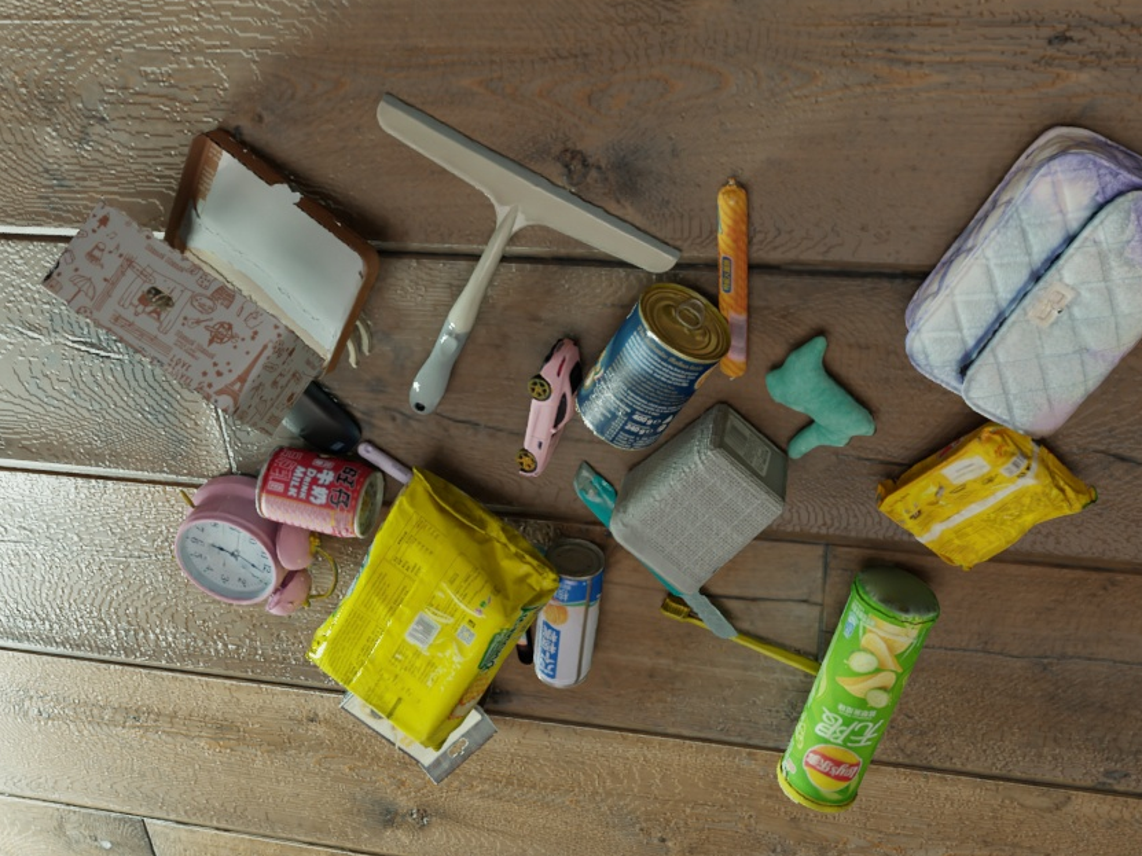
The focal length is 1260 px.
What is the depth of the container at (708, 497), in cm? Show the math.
Edges: (633, 556), (765, 436)
Physical size across the line of sight ≈ 14.0 cm
Apparent size = √((765 - 633)² + (556 - 436)²) = 178 px
Distance = focal length · physical size / apparent size = 1260 · 14.0 / 178 = 99.1 cm
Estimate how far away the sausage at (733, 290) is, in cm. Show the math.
Edges: (733, 179), (733, 377)
Physical size across the line of sight ≈ 14.5 cm
Apparent size = 377 - 179 = 198 px
Distance = focal length · physical size / apparent size = 1260 · 14.5 / 198 = 92.3 cm
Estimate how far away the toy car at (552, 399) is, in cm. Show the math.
Edges: (562, 337), (539, 475)
Physical size across the line of sight ≈ 11.0 cm
Apparent size = √((562 - 539)² + (475 - 337)²) = 140 px
Distance = focal length · physical size / apparent size = 1260 · 11.0 / 140 = 99.0 cm
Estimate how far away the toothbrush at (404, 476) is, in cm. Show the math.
Edges: (358, 445), (542, 555)
Physical size across the line of sight ≈ 18.7 cm
Apparent size = √((542 - 358)² + (555 - 445)²) = 214 px
Distance = focal length · physical size / apparent size = 1260 · 18.7 / 214 = 110.1 cm
